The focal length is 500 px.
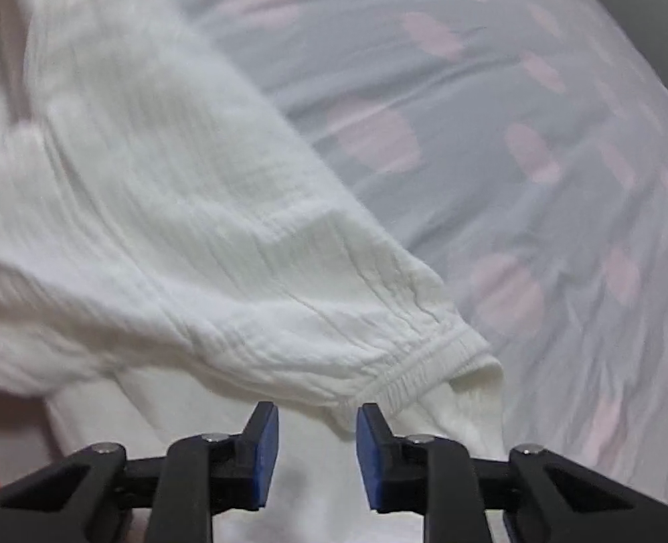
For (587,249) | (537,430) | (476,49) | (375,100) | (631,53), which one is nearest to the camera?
(537,430)

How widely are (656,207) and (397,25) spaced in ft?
1.274

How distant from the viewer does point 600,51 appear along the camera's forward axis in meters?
0.701

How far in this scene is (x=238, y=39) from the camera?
0.307m

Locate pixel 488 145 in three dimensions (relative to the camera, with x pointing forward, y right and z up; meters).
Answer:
(0.385, 0.126, 0.103)

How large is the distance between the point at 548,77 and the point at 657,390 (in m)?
0.365

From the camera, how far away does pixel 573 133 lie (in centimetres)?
48.3

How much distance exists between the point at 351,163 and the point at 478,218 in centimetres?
10.2

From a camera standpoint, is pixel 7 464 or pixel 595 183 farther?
pixel 595 183

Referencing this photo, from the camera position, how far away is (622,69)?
28.64 inches

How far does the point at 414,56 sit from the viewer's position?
394 mm

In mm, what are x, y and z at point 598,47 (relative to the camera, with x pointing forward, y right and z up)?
(708, 452, 388)

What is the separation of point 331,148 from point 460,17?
0.975ft

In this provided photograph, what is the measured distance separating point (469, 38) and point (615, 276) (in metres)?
0.275

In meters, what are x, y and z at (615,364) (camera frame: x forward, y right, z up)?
(0.355, 0.229, -0.073)

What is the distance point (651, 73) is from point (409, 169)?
2.986 feet

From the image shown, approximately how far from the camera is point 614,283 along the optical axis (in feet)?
1.306

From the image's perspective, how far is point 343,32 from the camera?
364 mm

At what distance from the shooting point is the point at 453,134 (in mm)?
368

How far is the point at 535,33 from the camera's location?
568mm

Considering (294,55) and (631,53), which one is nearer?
(294,55)

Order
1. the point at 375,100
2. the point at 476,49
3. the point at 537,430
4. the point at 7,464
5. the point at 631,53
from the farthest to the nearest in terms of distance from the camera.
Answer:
the point at 631,53
the point at 476,49
the point at 375,100
the point at 537,430
the point at 7,464

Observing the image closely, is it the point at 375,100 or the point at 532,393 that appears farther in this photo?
the point at 375,100
